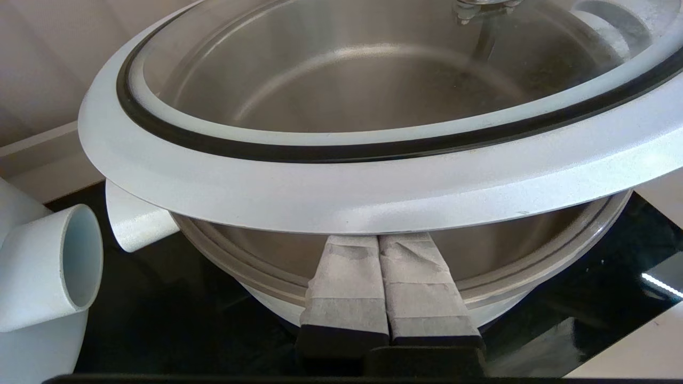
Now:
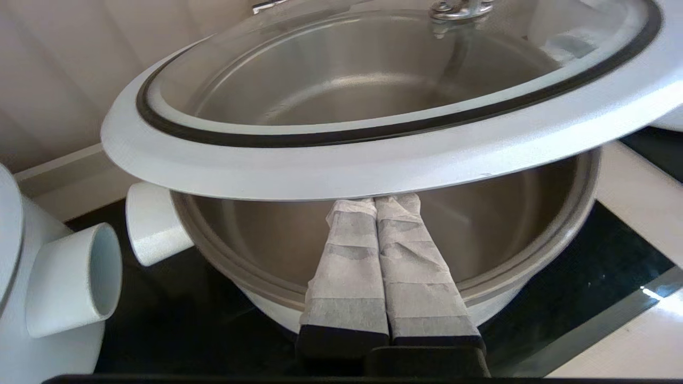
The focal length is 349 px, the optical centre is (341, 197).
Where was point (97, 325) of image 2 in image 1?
[77, 315]
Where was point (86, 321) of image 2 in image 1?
[60, 314]
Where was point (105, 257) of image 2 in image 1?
[84, 243]
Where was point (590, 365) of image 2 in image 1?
[614, 361]
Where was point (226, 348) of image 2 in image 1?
[220, 340]
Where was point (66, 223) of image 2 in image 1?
[46, 205]
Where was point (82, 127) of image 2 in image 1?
[64, 102]
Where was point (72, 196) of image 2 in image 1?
[55, 176]
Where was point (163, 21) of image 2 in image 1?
out of view
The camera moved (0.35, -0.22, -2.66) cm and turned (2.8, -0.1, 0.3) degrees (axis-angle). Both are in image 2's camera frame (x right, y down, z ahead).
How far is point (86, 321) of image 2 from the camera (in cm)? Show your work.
Match in image 1: (60, 314)
Lens distortion: small
Without the rotation = (60, 314) rotated by (-2.8, 0.1, -0.3) degrees = (57, 335)
Disparity in x = 57 - 86 = -29 px
Pixels from centre = 57 - 341 = -284 px
Depth = (focal length × move right - pixels from centre × move ahead) / disparity = (349 × 0.35 - (-284) × (-2.66)) / (-29) = (122.15 - 755.44) / (-29) = -633.29 / (-29) = 21.8 cm
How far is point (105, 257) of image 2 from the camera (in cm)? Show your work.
Match in image 1: (84, 243)
Lens distortion: small
Without the rotation = (84, 243) rotated by (-2.8, 0.1, -0.3) degrees = (83, 262)
Disparity in x = 83 - 105 = -22 px
Pixels from centre = 83 - 341 = -258 px
Depth = (focal length × move right - pixels from centre × move ahead) / disparity = (349 × 0.35 - (-258) × (-2.66)) / (-22) = (122.15 - 686.28) / (-22) = -564.13 / (-22) = 25.6 cm
